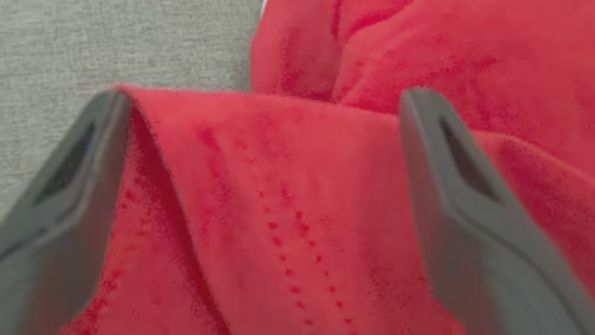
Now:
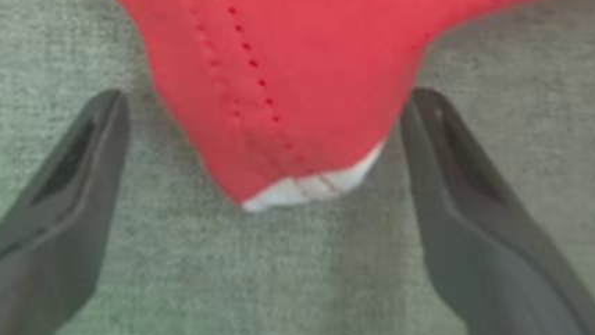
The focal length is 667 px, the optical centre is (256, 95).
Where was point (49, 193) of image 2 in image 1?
on the gripper
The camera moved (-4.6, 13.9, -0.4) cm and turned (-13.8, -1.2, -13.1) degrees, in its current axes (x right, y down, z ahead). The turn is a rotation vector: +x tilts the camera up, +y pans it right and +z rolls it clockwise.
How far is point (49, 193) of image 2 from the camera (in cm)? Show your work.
Same point in image 1: it moves with the camera, so can't triangulate
Depth by eye ≈ 8.5 cm
